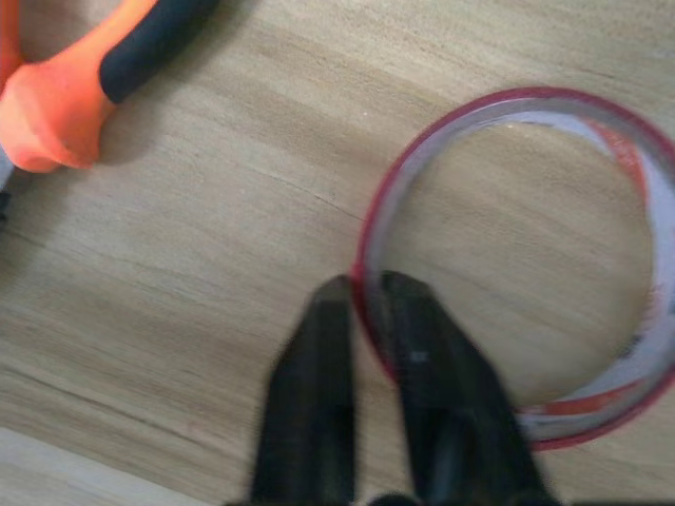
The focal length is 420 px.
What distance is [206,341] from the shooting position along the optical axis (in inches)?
4.53

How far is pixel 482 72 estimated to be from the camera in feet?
0.347

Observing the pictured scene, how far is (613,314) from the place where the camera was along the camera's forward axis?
4.45 inches

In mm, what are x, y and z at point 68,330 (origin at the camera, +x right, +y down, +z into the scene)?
(-73, 22, 114)

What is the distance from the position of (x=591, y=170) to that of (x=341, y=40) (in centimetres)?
7.3

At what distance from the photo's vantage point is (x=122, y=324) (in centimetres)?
11.4

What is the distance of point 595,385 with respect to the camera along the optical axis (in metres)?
0.113

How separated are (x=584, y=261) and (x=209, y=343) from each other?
10.5cm

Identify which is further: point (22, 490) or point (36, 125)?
point (22, 490)

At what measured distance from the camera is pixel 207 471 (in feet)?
0.395

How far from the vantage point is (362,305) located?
0.095 meters

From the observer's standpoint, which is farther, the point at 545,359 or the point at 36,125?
the point at 545,359

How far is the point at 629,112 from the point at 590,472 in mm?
98

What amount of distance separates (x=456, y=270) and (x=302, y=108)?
59mm

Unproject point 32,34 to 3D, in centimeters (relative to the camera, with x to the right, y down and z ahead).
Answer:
(-7.2, -5.3, 9.9)

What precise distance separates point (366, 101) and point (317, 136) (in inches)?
0.60

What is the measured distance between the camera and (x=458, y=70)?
4.16 inches

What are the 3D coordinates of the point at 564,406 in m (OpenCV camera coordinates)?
(0.062, 0.041, 0.110)

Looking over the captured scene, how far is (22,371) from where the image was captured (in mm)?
115

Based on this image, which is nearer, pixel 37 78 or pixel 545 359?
pixel 37 78
